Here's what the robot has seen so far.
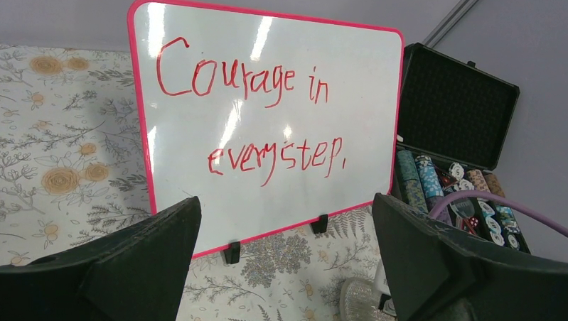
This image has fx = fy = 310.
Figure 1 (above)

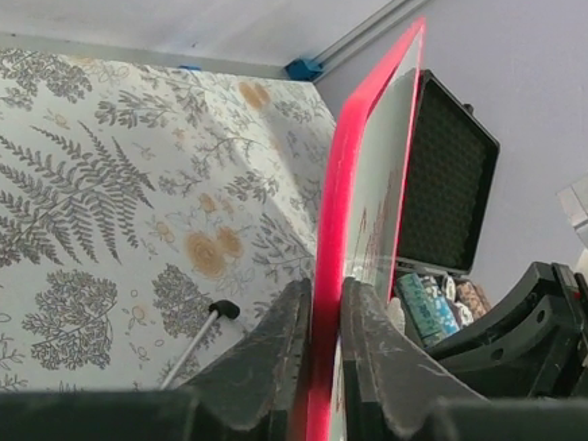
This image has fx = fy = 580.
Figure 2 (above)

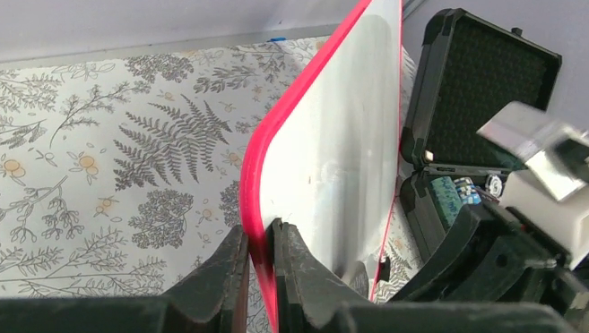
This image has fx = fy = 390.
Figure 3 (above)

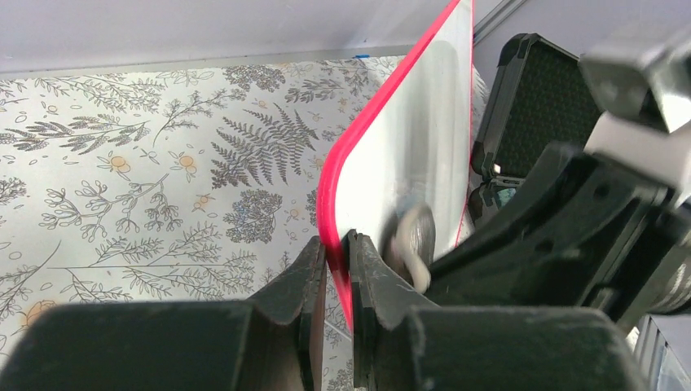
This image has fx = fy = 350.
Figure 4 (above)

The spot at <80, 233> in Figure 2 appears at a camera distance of 36.3cm.
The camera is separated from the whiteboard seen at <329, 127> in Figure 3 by 19.9cm.
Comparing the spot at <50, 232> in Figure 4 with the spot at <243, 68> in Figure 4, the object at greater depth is the spot at <243, 68> in Figure 4.
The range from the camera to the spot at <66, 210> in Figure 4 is 27.8cm.
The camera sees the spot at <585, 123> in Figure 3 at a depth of 73.1cm.
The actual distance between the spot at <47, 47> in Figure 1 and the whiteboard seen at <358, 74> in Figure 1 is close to 50.1cm.
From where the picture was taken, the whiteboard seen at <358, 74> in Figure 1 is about 47.3cm away.
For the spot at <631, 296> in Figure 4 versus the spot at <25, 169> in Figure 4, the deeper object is the spot at <25, 169> in Figure 4.
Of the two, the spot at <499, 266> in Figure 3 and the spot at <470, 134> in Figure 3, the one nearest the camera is the spot at <499, 266> in Figure 3.
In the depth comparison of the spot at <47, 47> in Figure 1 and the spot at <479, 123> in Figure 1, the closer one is the spot at <47, 47> in Figure 1.
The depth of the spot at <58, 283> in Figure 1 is 5.9cm.
